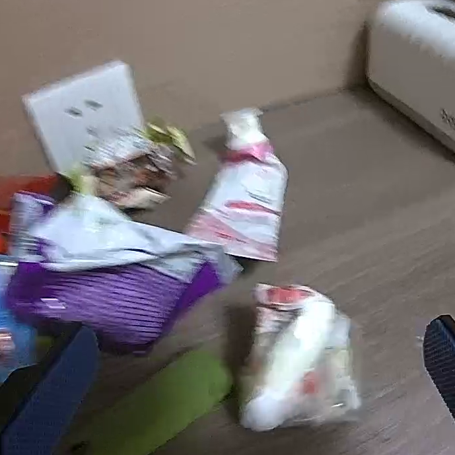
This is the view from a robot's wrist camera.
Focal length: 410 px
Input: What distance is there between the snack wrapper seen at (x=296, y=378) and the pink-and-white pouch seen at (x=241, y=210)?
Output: Around 5.2 inches.
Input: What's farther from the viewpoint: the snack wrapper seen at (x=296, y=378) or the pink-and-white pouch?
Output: Looks like the pink-and-white pouch.
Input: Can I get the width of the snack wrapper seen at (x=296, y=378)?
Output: I'd estimate 1.7 inches.
